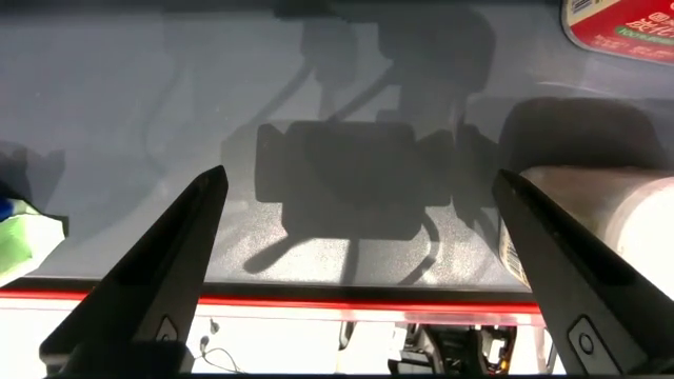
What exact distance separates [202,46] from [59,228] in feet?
0.390

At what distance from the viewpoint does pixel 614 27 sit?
133 mm

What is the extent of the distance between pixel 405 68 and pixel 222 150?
96 millimetres

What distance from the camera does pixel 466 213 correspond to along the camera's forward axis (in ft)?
0.555

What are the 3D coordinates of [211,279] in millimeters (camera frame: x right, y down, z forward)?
(-65, 43, 178)

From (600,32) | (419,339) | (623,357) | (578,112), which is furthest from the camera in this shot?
(419,339)

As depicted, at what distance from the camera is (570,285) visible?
86mm

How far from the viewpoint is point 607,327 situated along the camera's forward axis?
0.074m

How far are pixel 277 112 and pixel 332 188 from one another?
45 mm

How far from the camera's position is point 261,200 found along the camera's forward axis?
172 mm

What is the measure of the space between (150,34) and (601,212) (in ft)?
0.646

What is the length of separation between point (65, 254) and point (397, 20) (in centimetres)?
20.3

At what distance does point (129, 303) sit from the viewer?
74 millimetres

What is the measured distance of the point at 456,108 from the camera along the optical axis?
0.536 feet

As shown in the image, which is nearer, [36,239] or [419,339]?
[36,239]

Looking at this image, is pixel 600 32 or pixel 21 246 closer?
pixel 600 32

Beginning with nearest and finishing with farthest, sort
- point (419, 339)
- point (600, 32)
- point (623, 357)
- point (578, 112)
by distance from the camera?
point (623, 357) → point (600, 32) → point (578, 112) → point (419, 339)

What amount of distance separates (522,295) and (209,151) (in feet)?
0.564

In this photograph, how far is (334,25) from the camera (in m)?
0.161

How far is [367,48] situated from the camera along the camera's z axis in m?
0.162

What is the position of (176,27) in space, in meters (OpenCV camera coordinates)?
(-0.077, -0.080, 0.164)

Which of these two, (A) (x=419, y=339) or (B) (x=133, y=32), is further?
(A) (x=419, y=339)

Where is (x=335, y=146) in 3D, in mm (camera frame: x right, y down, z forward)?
(-1, -23, 168)
